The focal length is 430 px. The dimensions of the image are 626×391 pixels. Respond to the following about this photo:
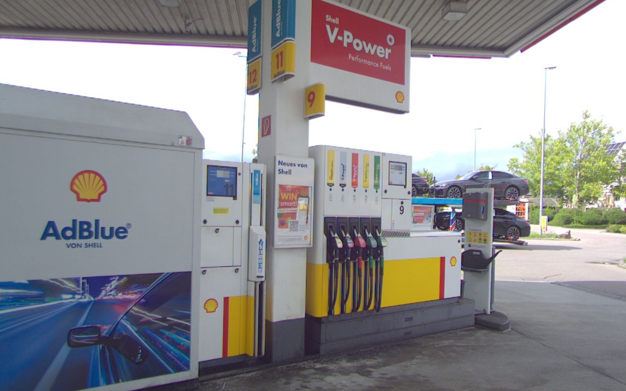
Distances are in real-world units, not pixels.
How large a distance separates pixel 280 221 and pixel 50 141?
2051 millimetres

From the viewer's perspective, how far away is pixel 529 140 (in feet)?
239

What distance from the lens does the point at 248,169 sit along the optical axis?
13.2 ft

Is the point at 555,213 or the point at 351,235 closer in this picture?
the point at 351,235

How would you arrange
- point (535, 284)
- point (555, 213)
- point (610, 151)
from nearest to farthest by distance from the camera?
point (535, 284)
point (555, 213)
point (610, 151)

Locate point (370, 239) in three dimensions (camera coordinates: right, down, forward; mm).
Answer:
(628, 463, 4719)

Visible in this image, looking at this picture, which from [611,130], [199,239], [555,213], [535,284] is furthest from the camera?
[611,130]

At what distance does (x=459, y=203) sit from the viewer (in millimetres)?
6241

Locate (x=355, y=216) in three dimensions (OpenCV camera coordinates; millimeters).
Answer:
(461, 223, 4666)

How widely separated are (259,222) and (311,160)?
0.87m

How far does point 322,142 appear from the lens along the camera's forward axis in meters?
4.48

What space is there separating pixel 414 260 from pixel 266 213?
205 cm

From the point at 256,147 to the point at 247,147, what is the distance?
0.48 m

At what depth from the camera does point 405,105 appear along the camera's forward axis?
5469 millimetres

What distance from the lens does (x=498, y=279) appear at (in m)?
10.4

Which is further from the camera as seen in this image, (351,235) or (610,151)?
(610,151)

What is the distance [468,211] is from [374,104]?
2.20 meters

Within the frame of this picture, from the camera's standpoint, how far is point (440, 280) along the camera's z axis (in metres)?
5.56

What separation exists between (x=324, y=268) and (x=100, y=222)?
222 centimetres

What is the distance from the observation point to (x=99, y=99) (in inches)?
125

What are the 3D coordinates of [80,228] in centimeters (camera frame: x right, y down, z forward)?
(-169, 23, 304)

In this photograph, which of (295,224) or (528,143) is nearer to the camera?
(295,224)

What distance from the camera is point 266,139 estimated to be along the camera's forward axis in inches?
168
